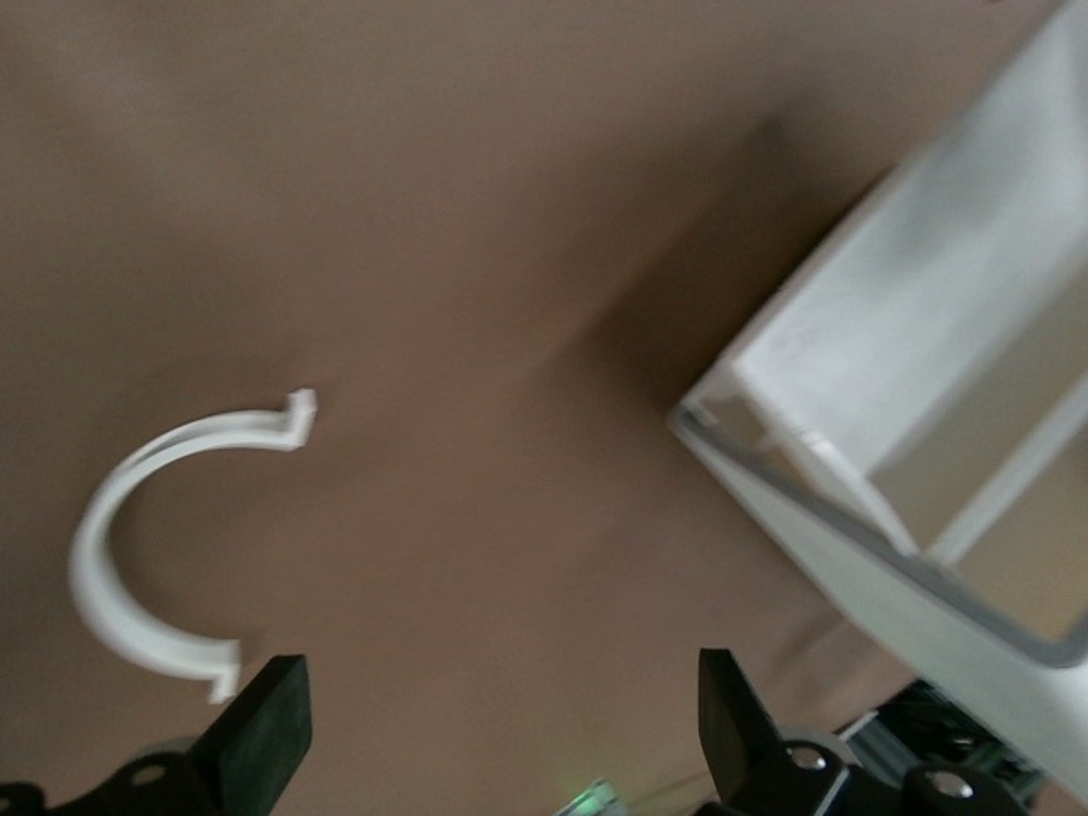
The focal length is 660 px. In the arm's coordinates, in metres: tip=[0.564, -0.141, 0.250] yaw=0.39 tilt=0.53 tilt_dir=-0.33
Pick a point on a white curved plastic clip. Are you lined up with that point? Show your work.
White curved plastic clip: pixel (123, 624)
Going straight down, the gripper lands at: (347, 358)
Gap right in the image: about -0.145 m
Gap up in the image: about -0.130 m
Image right, in the arm's axes = (cos(yaw), sin(yaw)) = (cos(0.39), sin(0.39)) = (0.925, 0.380)
Image up, in the arm's axes = (-sin(yaw), cos(yaw)) = (-0.380, 0.925)
Move = gap right * image right + gap up * image up = -0.145 * (0.925, 0.380) + (-0.130) * (-0.380, 0.925) = (-0.085, -0.175) m
Goal = tip + move = (0.564, -0.141) + (-0.085, -0.175) = (0.479, -0.316) m
Length of the move = sqrt((-0.085)^2 + (-0.175)^2) = 0.195 m
Lined up (within 0.02 m)? 0.195 >= 0.02, so no
